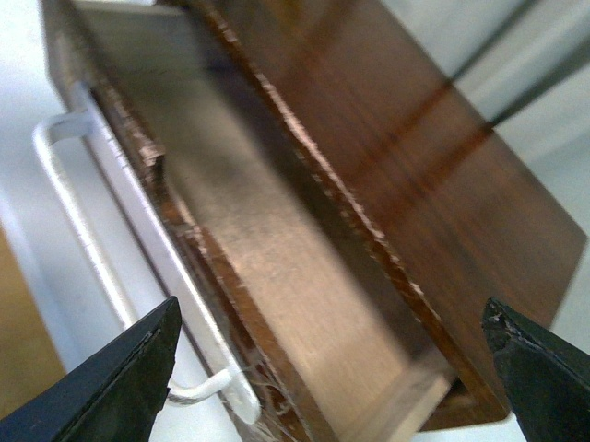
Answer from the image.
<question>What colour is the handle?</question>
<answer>The handle is white.</answer>
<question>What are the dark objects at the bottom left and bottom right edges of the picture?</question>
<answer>The gripper's black fingers</answer>
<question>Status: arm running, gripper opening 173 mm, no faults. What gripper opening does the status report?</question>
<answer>173 mm</answer>
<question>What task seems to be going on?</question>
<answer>Opening or closing a drawer</answer>
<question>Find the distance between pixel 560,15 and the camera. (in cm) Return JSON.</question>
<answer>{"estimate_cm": 35.3}</answer>
